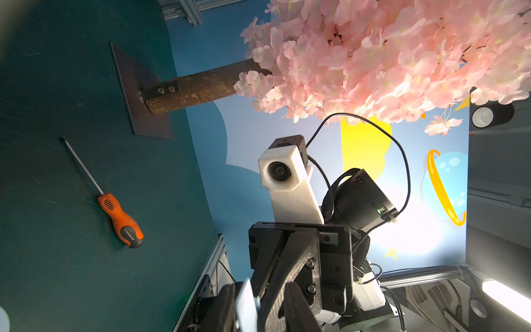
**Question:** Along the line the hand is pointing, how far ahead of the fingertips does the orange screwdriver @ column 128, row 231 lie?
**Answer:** 5.3 in

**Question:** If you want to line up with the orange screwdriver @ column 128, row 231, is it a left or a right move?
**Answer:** Left

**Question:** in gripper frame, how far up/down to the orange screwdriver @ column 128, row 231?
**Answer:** 3.4 in down

